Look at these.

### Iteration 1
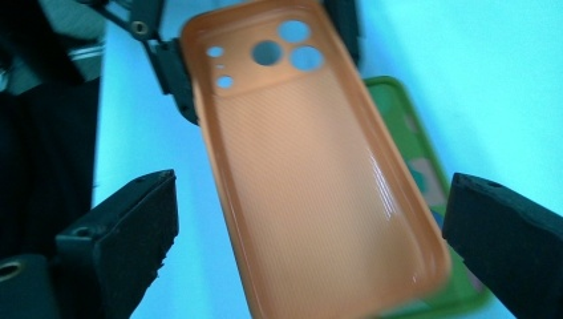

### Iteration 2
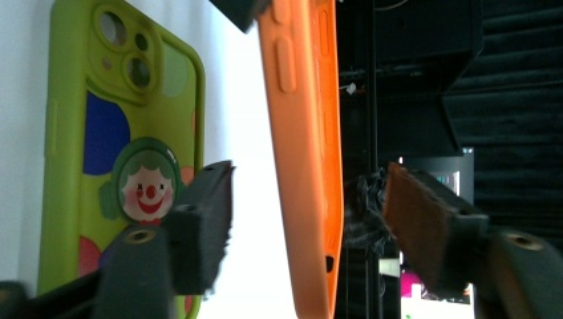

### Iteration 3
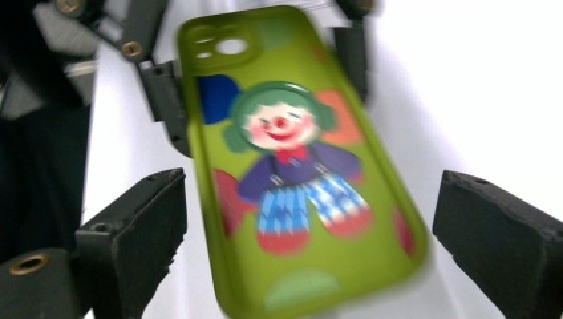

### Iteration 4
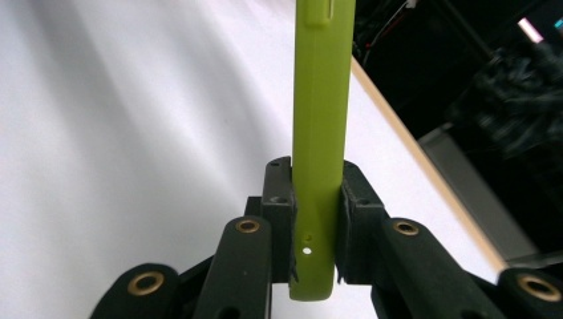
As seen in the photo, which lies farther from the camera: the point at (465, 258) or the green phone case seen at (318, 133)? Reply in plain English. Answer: The point at (465, 258) lies farther out.
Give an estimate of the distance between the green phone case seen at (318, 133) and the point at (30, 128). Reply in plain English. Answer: Roughly 139 mm.
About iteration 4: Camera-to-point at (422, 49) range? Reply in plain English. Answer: About 1271 mm.
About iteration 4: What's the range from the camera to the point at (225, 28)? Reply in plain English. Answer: Roughly 264 mm from the viewpoint.
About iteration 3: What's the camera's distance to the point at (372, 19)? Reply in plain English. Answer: About 255 mm.
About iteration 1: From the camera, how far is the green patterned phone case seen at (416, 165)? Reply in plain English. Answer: Estimated at 182 mm.
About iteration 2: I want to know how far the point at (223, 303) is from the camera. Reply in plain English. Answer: I'd estimate 202 mm.
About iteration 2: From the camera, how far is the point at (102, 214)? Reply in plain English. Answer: 106 mm or so.
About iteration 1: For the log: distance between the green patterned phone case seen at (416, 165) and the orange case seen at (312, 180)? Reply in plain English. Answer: Roughly 90 mm.
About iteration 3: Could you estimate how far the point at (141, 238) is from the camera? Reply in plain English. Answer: About 65 mm from the camera.
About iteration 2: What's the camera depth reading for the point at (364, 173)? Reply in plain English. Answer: That's 1025 mm.
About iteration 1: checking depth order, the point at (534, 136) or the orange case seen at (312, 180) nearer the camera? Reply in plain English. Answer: The orange case seen at (312, 180), by the look of it.
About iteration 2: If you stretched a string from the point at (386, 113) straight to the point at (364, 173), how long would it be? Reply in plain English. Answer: 488 mm or so.
